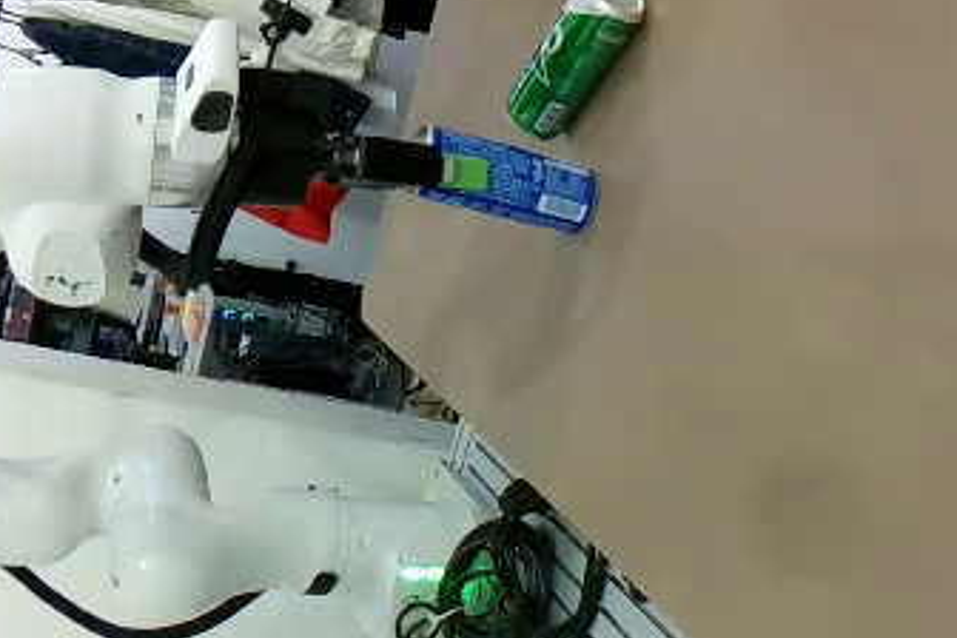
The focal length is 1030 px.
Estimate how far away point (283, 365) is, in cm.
400.3
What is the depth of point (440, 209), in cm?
102.9
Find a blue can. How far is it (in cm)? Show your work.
Pixel: (491, 178)
Opposite edges: (496, 216), (513, 147)
Apparent size = √((513 - 496)² + (216 - 147)²) = 71 px
Real size ≈ 5.1 cm
Depth = focal length · real size / apparent size = 1030 · 5.1 / 71 = 74.0 cm
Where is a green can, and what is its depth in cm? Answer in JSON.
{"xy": [605, 9], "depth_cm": 68.7}
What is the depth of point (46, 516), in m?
0.956
